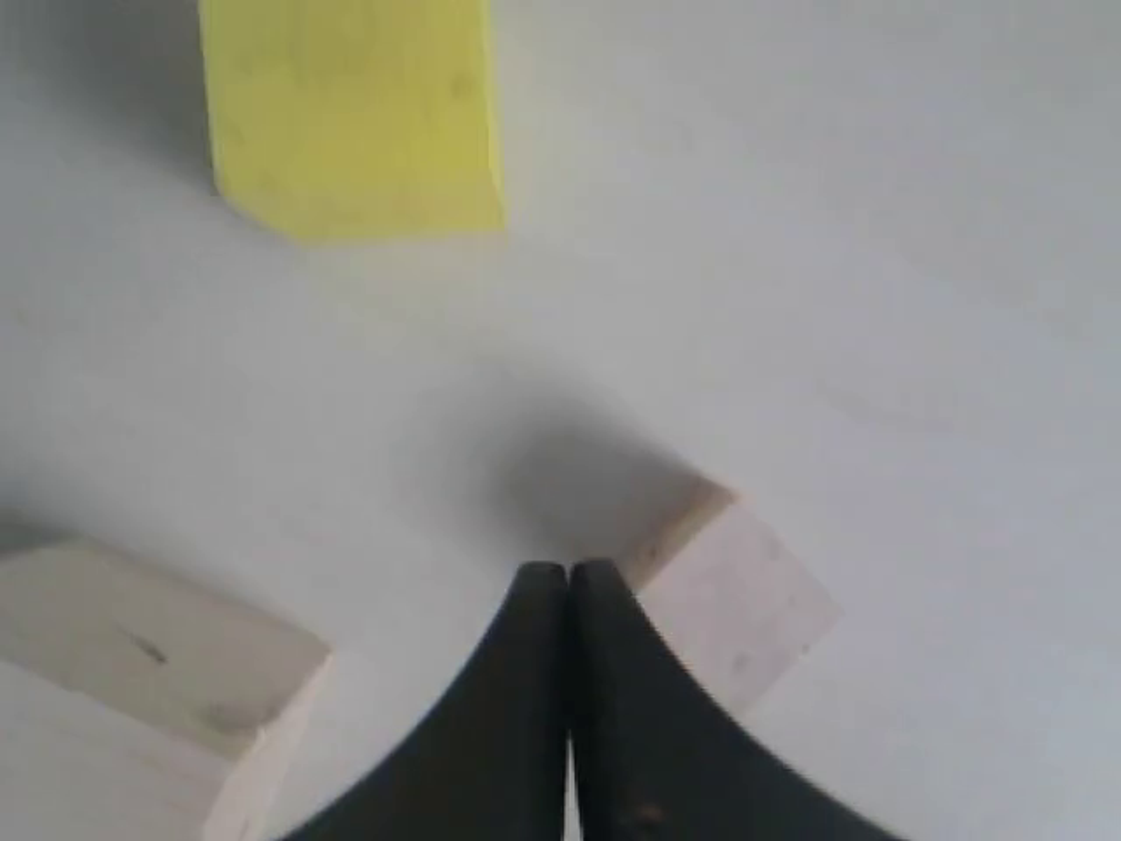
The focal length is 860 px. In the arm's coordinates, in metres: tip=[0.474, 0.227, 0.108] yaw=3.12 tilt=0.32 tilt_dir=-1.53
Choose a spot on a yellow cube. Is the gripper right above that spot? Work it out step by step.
Yellow cube: pixel (352, 106)
Going straight down, the gripper lands at: (563, 487)
Gap right in the image ≈ -0.047 m
Gap up in the image ≈ 0.089 m
Image right, in the arm's axes = (cos(yaw), sin(yaw)) = (cos(3.12), sin(3.12)) = (-1.000, 0.022)
Image up, in the arm's axes = (-sin(yaw), cos(yaw)) = (-0.022, -1.000)
Move = gap right × image right + gap up × image up = -0.047 × (-1.000, 0.022) + 0.089 × (-0.022, -1.000) = (0.045, -0.090) m
Target = tip + move = (0.474, 0.227) + (0.045, -0.090) = (0.519, 0.137) m
Length of the move = √(0.045² + (-0.090)²) = 0.101 m
Lined up (within 0.02 m)? 0.101 ≥ 0.02, so no
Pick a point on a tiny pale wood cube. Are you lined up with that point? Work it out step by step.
Tiny pale wood cube: pixel (158, 699)
Going straight down, the gripper lands at: (563, 487)
Gap right in the image ≈ -0.086 m
Gap up in the image ≈ -0.038 m
Image right, in the arm's axes = (cos(yaw), sin(yaw)) = (cos(3.12), sin(3.12)) = (-1.000, 0.022)
Image up, in the arm's axes = (-sin(yaw), cos(yaw)) = (-0.022, -1.000)
Move = gap right × image right + gap up × image up = -0.086 × (-1.000, 0.022) + (-0.038) × (-0.022, -1.000) = (0.087, 0.036) m
Target = tip + move = (0.474, 0.227) + (0.087, 0.036) = (0.561, 0.263) m
Length of the move = √(0.087² + 0.036²) = 0.094 m
Lined up (within 0.02 m)? 0.094 ≥ 0.02, so no
